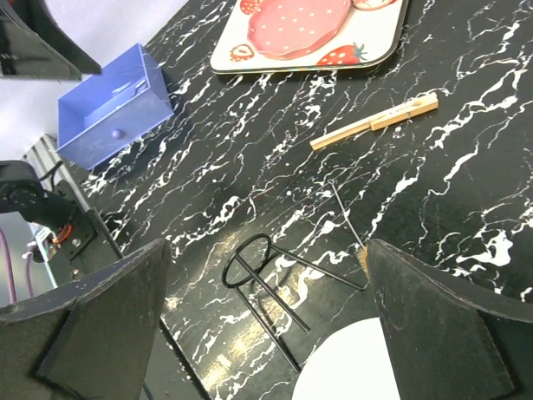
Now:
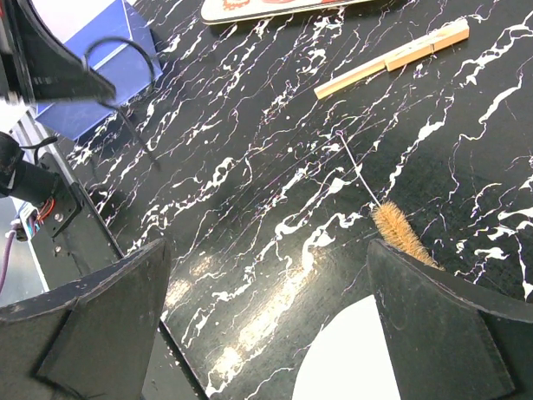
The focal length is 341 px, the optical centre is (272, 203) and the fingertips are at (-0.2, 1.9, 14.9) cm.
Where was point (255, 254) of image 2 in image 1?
[258, 283]
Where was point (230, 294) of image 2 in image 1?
[235, 318]
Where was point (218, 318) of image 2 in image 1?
[226, 339]
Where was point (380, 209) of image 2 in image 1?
[364, 250]
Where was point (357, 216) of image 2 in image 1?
[345, 254]
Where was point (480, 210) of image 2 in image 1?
[443, 254]
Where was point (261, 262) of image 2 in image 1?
[263, 290]
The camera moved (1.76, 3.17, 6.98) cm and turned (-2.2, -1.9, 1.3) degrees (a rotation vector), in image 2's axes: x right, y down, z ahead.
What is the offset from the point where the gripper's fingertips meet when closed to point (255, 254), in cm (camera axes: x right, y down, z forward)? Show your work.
In image 1: (258, 283)
Lens distortion: small
With the camera's turn undone = (258, 283) rotated by (2.2, 1.9, -1.3) degrees = (271, 269)
Parallax in x = 271 - 255 = 16 px
Pixels from centre = 271 - 272 = -1 px
Depth = (focal length · move right - pixels from centre · move ahead) / parallax = (341 · 1.76 - (-1) · 6.98) / 16 = (600.16 - (-6.98)) / 16 = 607.14 / 16 = 37.9 cm
Right of the camera = (x - centre x) · depth / focal length = (255 - 272) · 37.9 / 341 = -1.9 cm
Down from the camera = (y - centre y) · depth / focal length = (254 - 203) · 37.9 / 341 = 5.7 cm
From the fingertips = (right, down, depth) - fingertips = (-1.9, 5.7, 37.9) - (-0.2, 1.9, 14.9) = (-1.7, 3.8, 23.0) cm
If I closed now, would that point be between the fingertips? no
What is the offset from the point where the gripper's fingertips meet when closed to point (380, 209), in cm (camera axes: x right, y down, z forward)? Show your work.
In image 1: (364, 250)
Lens distortion: small
With the camera's turn undone = (364, 250) rotated by (2.2, 1.9, -1.3) degrees = (377, 235)
Parallax in y = 235 - 209 = 26 px
Pixels from centre = 235 - 203 = 32 px
Depth = (focal length · move down - pixels from centre · move ahead) / parallax = (341 · 3.17 - 32 · 6.98) / 26 = (1080.97 - 223.36) / 26 = 857.61 / 26 = 33.0 cm
Right of the camera = (x - centre x) · depth / focal length = (380 - 272) · 33.0 / 341 = 10.5 cm
Down from the camera = (y - centre y) · depth / focal length = (209 - 203) · 33.0 / 341 = 0.6 cm
From the fingertips = (right, down, depth) - fingertips = (10.5, 0.6, 33.0) - (-0.2, 1.9, 14.9) = (10.7, -1.3, 18.1) cm
If I closed now, would that point be between the fingertips? no
